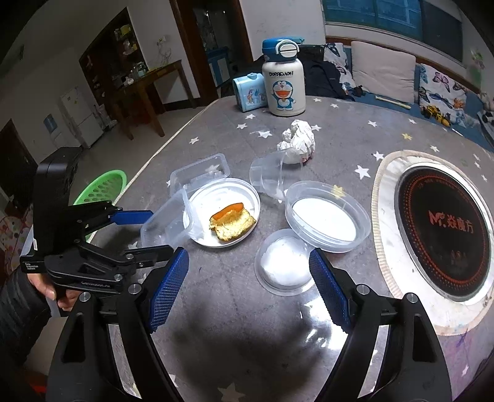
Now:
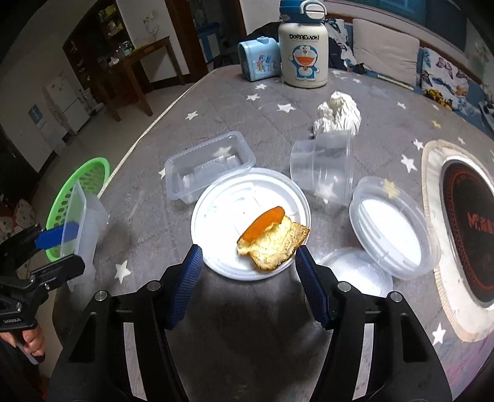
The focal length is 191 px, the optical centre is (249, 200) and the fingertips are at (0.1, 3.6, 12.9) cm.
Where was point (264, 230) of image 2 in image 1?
[225, 214]
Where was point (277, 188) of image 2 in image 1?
[243, 191]
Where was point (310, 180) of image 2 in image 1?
[261, 185]
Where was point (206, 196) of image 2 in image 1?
[195, 197]
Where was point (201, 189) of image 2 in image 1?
[192, 191]
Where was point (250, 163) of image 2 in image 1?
[226, 174]
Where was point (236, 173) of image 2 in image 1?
[217, 182]
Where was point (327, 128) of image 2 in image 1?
[283, 148]
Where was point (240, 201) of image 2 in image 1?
[218, 201]
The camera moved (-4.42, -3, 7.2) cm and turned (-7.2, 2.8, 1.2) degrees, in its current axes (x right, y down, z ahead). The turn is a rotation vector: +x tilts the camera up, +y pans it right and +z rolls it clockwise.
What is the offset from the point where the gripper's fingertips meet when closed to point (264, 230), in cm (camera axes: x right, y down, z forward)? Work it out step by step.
Match in image 1: (225, 214)
Lens distortion: small
With the camera's turn undone = (225, 214) rotated by (7.2, -2.8, -1.2) degrees = (216, 191)
Parallax in x = 216 − 264 = -48 px
Pixels from centre = 216 − 249 = -33 px
Depth = (focal length × move right − pixels from centre × move ahead) ÷ parallax = (191 × (-4.42) − (-33) × 7.2) ÷ (-48) = (-844.22 − (-237.6)) ÷ (-48) = -606.62 ÷ (-48) = 12.6 cm
Right of the camera = (x − centre x) × depth ÷ focal length = (264 − 249) × 12.6 ÷ 191 = 1.0 cm
Down from the camera = (y − centre y) × depth ÷ focal length = (230 − 200) × 12.6 ÷ 191 = 2.0 cm
From the fingertips = (right, down, depth) − fingertips = (1.0, 2.0, 12.6) − (0.1, 3.6, 12.9) = (0.9, -1.6, -0.3) cm
Between the fingers? maybe
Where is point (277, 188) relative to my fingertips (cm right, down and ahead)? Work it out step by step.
Match in image 1: (243, 191)
Lens distortion: small
With the camera's turn undone = (243, 191) rotated by (7.2, -2.8, -1.2) degrees = (233, 167)
Parallax in x = 233 − 277 = -44 px
Pixels from centre = 233 − 249 = -16 px
Depth = (focal length × move right − pixels from centre × move ahead) ÷ parallax = (191 × (-4.42) − (-16) × 7.2) ÷ (-44) = (-844.22 − (-115.2)) ÷ (-44) = -729.02 ÷ (-44) = 16.6 cm
Right of the camera = (x − centre x) × depth ÷ focal length = (277 − 249) × 16.6 ÷ 191 = 2.4 cm
Down from the camera = (y − centre y) × depth ÷ focal length = (188 − 200) × 16.6 ÷ 191 = -1.0 cm
From the fingertips = (right, down, depth) − fingertips = (2.4, -1.0, 16.6) − (0.1, 3.6, 12.9) = (2.3, -4.6, 3.7) cm
Between the fingers? no
